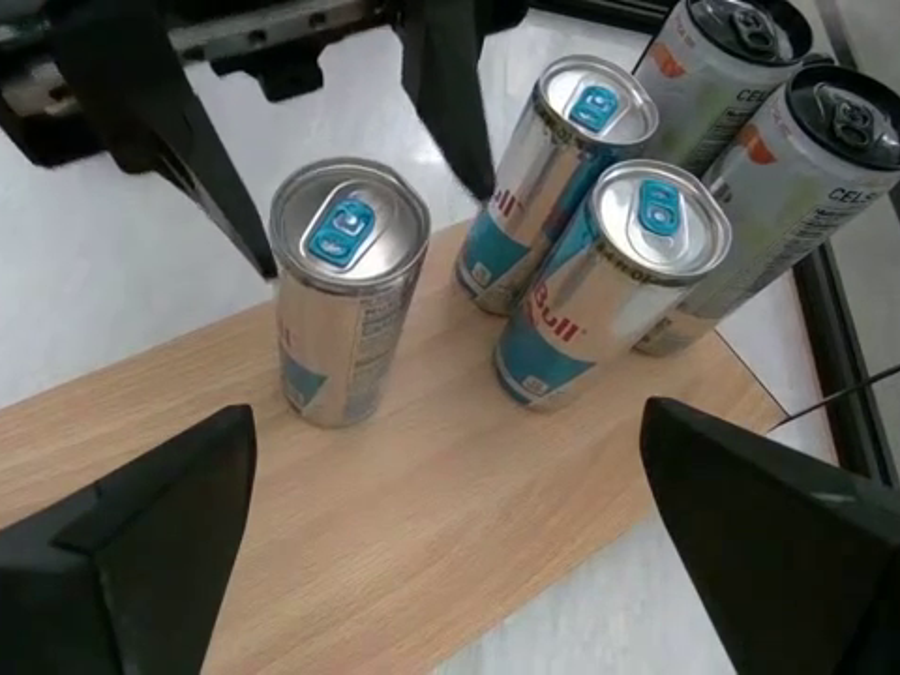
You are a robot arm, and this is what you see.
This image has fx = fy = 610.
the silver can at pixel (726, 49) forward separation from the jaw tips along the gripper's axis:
17.5 centimetres
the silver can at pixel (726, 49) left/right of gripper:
right
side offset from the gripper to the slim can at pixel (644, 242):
7.9 centimetres to the right
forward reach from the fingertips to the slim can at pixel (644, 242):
11.8 centimetres
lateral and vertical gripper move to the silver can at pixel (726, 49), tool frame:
12.6 centimetres to the right; 7.9 centimetres up
